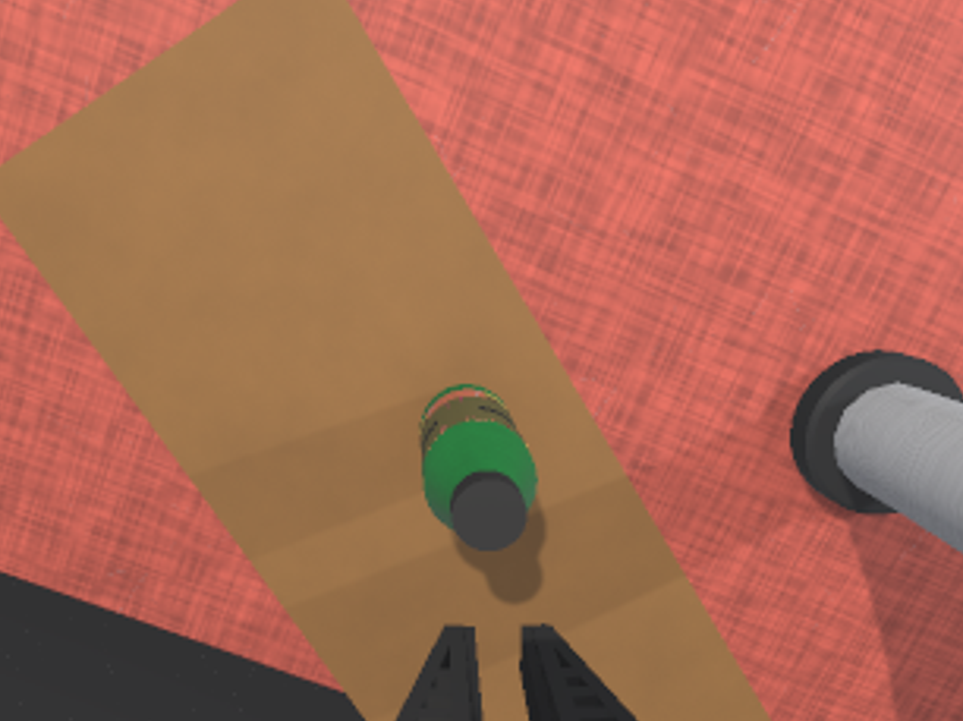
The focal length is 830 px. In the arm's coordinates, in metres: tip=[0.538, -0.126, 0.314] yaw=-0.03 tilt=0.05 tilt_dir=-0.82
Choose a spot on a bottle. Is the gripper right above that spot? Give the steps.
Bottle: pixel (476, 467)
Spot straight below the gripper: (439, 371)
Gap right in the image ≈ 0.011 m
Gap up in the image ≈ -0.019 m
Image right, in the arm's axes = (cos(yaw), sin(yaw)) = (cos(-0.03), sin(-0.03)) = (1.000, -0.030)
Image up, in the arm's axes = (-sin(yaw), cos(yaw)) = (0.030, 1.000)
Move = gap right * image right + gap up * image up = 0.011 * (1.000, -0.030) + (-0.019) * (0.030, 1.000) = (0.010, -0.019) m
Target = tip + move = (0.538, -0.126) + (0.010, -0.019) = (0.548, -0.145) m
Distance to move = sqrt(0.010^2 + (-0.019)^2) = 0.021 m
Lined up (within 0.02 m)? 0.021 >= 0.02, so no
